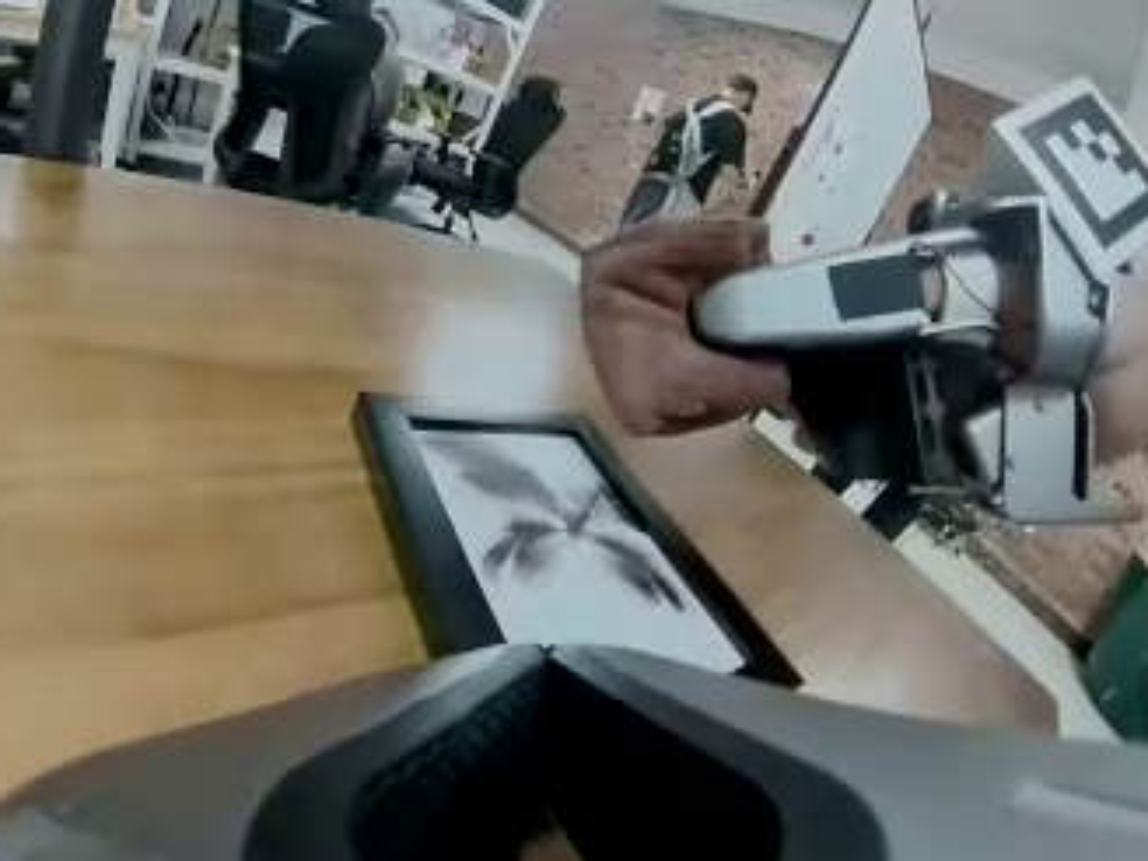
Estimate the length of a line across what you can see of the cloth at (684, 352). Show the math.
Real size ≈ 8.0 cm
Edge pixels: (663, 217), (696, 428)
Size in pixels = √((696 - 663)² + (428 - 217)²) = 214 px
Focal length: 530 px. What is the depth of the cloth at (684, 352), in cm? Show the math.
Distance = focal length × real size / size in pixels = 530 × 8.0 / 214 = 19.8 cm
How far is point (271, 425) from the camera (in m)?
0.178
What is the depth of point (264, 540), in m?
0.137
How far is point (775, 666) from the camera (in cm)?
15.9
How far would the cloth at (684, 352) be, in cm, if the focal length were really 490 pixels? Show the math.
Distance = focal length × real size / size in pixels = 490 × 8.0 / 214 = 18.3 cm
